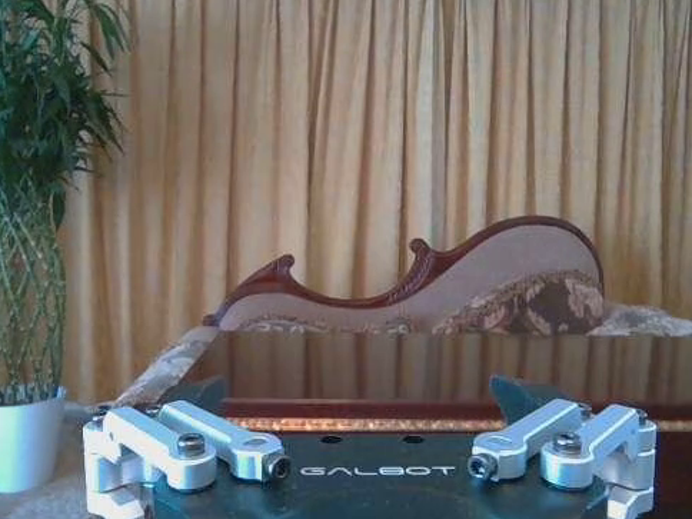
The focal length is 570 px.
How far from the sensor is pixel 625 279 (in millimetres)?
3081

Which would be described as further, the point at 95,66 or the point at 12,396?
the point at 95,66

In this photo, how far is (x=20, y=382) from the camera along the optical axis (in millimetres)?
2262

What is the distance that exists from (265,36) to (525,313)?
6.032 feet

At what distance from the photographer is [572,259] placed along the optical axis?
2.392 meters

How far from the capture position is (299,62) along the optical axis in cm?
280.7

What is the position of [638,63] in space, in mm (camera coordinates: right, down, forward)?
(1549, -1040, 3002)

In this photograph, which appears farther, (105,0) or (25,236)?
(105,0)

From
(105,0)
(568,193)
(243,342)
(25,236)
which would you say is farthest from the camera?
(568,193)

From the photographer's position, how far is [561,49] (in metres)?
2.951

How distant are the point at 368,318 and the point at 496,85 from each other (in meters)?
1.492

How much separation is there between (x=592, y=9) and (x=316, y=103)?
60.10 inches

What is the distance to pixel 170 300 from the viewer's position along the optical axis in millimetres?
2867

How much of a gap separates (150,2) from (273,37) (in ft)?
2.060

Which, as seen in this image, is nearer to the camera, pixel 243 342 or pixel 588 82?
pixel 243 342

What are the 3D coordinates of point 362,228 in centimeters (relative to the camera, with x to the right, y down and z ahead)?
(8.4, -16.4, 293.3)

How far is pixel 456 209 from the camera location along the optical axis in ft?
9.747

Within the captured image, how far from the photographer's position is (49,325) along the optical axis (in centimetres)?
219.3

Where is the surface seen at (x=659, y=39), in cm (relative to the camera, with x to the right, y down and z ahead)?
(165.7, -116.4, 299.1)

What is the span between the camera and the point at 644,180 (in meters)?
3.020

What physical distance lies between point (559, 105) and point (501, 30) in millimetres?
494

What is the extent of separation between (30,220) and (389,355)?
172.8 centimetres

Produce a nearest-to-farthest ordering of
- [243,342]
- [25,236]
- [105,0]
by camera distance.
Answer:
[243,342] < [25,236] < [105,0]
